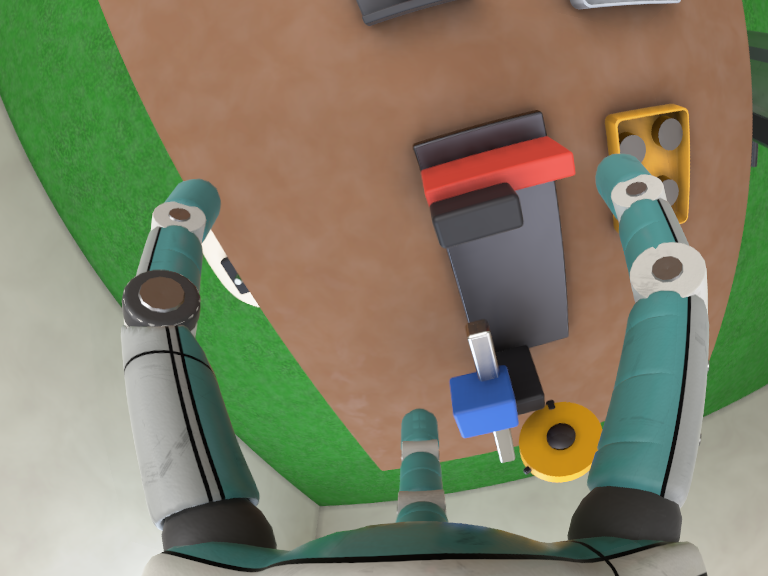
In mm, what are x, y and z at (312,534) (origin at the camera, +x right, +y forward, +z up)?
(-562, 2468, -1937)

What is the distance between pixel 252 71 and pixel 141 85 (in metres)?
0.133

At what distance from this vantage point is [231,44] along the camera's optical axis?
0.929ft

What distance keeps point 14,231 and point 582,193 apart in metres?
1.848

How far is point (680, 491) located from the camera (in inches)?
1.44

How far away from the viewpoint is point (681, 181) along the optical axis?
32.4 cm

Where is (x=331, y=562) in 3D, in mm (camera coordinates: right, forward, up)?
(-4, 25, -23)

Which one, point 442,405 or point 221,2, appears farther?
point 442,405

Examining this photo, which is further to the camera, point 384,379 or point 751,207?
point 751,207

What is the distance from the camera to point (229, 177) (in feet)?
1.196

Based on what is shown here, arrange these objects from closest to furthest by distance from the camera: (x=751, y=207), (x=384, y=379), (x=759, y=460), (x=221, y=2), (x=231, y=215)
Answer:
(x=221, y=2) < (x=231, y=215) < (x=384, y=379) < (x=751, y=207) < (x=759, y=460)

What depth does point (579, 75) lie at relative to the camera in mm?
287

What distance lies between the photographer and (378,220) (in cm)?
39.1

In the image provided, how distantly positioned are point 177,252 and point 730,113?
21.34 inches

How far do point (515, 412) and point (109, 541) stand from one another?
1.726 m

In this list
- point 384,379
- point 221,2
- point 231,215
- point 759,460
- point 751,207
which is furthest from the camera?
point 759,460

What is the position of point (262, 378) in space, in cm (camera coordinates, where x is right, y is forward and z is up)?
(-60.2, 175.5, -44.9)

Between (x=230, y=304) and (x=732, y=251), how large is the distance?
160.8cm

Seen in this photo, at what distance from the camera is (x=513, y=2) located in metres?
0.254

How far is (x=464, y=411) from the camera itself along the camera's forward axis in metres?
0.340

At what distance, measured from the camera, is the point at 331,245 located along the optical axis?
410 millimetres

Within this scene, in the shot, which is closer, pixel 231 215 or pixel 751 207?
pixel 231 215

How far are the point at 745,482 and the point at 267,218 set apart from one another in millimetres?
3171
